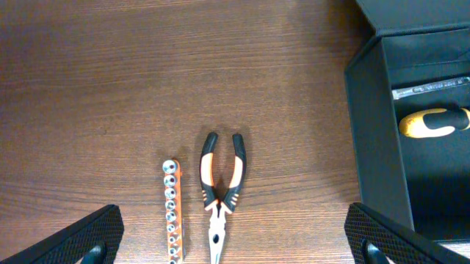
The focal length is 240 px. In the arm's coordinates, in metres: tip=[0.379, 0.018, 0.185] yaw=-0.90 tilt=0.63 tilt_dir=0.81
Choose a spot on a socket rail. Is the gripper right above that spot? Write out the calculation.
Socket rail: at (171, 209)
Where the gripper would land: (250, 187)
Gap right in the image ≈ -0.090 m
Gap up in the image ≈ -0.025 m
Image right, in the arm's axes = (cos(yaw), sin(yaw)) = (cos(-0.90), sin(-0.90)) = (0.622, -0.783)
Image up, in the arm's axes = (-sin(yaw), cos(yaw)) = (0.783, 0.622)
Move = gap right × image right + gap up × image up = -0.090 × (0.622, -0.783) + (-0.025) × (0.783, 0.622) = (-0.076, 0.055) m
Goal = tip + move = (0.379, 0.018) + (-0.076, 0.055) = (0.303, 0.073) m
Distance to move = √((-0.076)² + 0.055²) = 0.094 m
Lined up (within 0.02 m)? 0.094 ≥ 0.02, so no
